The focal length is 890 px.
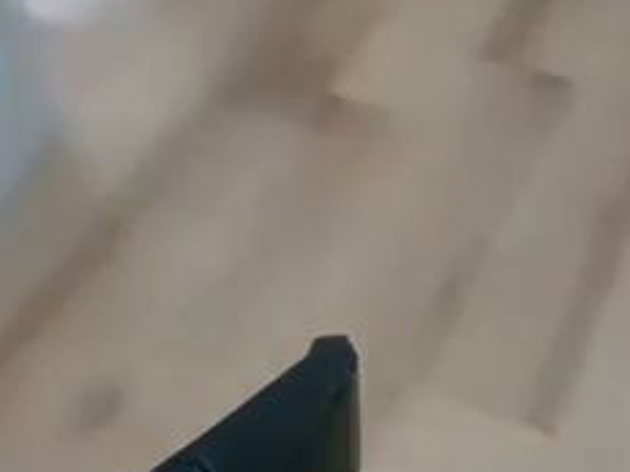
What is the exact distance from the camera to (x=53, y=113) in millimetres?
354

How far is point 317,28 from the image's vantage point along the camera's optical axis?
0.393 metres

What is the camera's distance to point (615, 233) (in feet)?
0.967

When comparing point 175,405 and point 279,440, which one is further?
point 175,405

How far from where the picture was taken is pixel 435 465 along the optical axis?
0.818ft

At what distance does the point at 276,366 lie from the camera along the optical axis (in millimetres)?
279

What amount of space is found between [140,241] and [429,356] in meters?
0.114

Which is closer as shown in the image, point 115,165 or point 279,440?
point 279,440

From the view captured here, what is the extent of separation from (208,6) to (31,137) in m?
0.115

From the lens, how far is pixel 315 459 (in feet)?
0.264

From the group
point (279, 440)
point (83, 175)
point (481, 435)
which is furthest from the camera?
point (83, 175)

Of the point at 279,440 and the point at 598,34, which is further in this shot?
the point at 598,34

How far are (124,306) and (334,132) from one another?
105 mm

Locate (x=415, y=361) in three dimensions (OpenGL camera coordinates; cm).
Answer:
(3.2, -3.9, -27.3)

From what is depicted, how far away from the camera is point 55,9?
0.426m

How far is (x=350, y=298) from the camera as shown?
29.3 cm

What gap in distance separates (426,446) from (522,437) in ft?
0.091

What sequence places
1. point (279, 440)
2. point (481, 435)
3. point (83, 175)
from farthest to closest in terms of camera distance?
point (83, 175) → point (481, 435) → point (279, 440)

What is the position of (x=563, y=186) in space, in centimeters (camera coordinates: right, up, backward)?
(9.0, 1.8, -31.2)

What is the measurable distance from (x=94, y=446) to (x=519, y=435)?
12.5 cm

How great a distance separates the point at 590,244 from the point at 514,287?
0.107ft

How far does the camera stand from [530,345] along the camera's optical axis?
0.271 meters

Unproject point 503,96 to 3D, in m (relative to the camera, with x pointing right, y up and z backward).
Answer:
(0.076, 0.056, -0.348)
